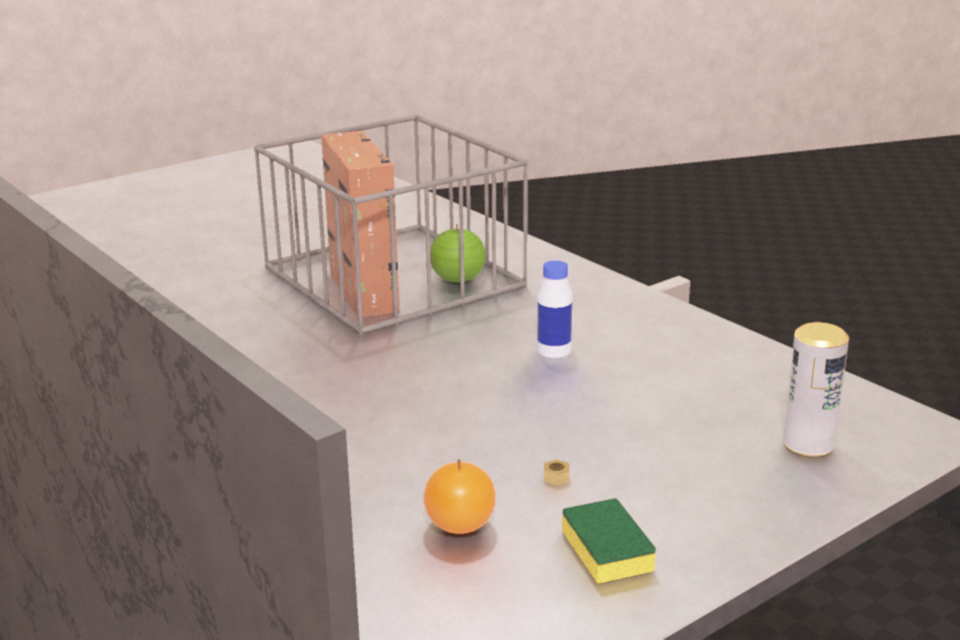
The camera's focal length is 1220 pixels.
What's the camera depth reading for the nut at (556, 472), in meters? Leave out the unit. 1.22
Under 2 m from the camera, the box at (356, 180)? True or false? true
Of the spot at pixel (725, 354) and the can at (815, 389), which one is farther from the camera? spot at pixel (725, 354)
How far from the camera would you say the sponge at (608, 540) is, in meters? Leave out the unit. 1.10
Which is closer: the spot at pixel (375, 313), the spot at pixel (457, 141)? spot at pixel (375, 313)
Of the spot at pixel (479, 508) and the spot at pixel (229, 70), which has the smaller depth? spot at pixel (479, 508)
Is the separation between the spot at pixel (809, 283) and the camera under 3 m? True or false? false
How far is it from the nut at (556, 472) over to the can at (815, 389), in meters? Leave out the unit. 0.28
